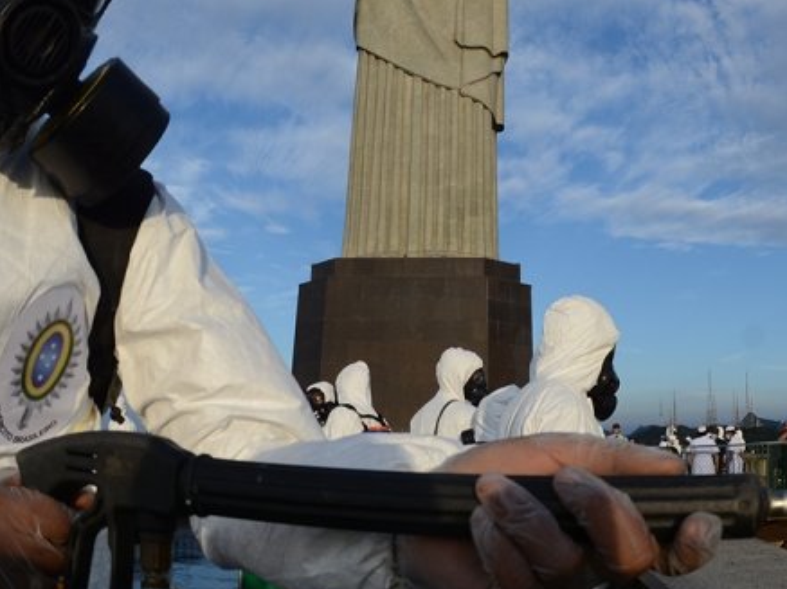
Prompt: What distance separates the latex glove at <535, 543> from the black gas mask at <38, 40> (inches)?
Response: 23.5 in.

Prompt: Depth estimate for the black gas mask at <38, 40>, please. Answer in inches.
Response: 38.8 in.

